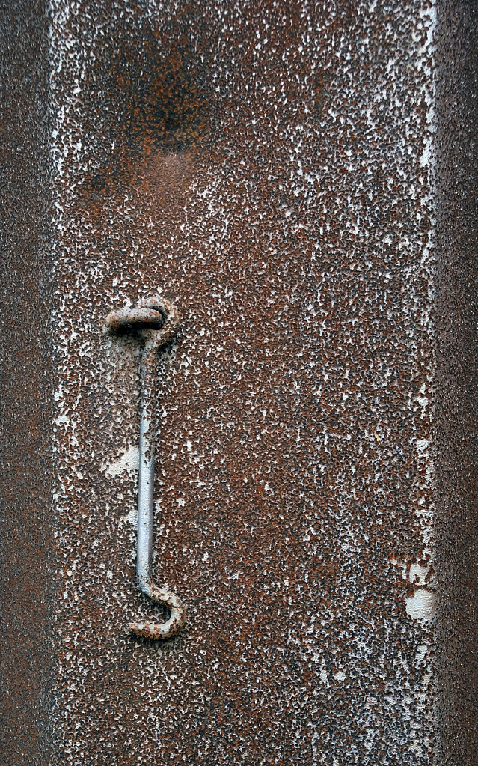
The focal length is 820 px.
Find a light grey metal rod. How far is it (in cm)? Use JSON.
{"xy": [154, 338], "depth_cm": 36.5}
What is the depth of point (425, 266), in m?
0.355
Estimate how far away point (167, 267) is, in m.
0.369
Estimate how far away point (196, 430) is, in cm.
36.3
